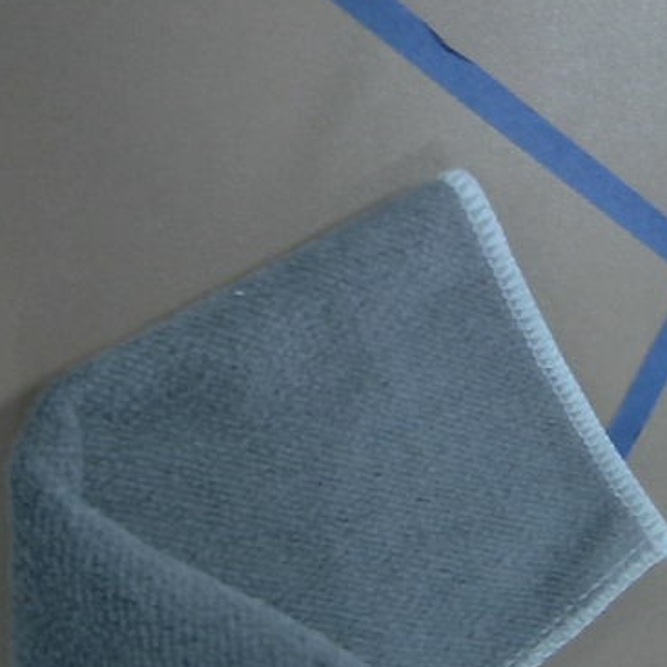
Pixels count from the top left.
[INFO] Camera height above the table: 7.7 in
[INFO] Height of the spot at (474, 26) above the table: 0.0 in
